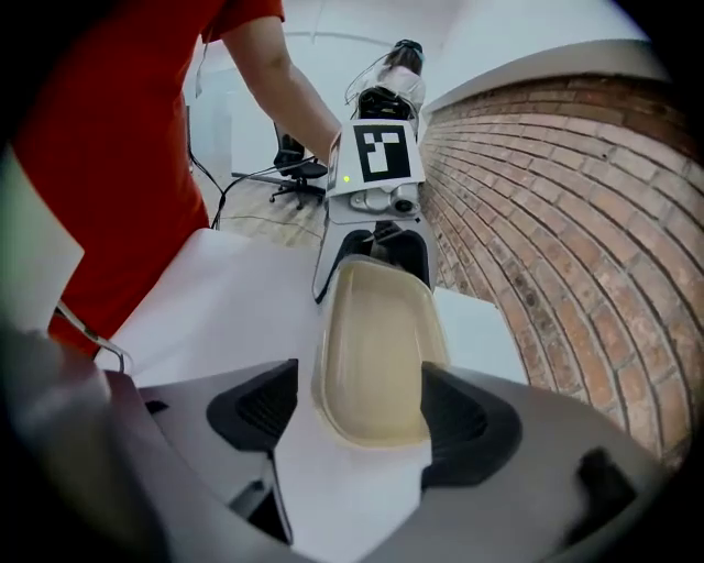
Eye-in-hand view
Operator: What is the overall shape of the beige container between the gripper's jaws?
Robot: rectangular with rounded corners
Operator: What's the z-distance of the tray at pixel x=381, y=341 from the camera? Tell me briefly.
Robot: The camera sees the tray at pixel x=381, y=341 at a depth of 6.9 in.
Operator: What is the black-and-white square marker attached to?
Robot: the other gripper device
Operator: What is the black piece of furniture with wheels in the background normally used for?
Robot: sitting on
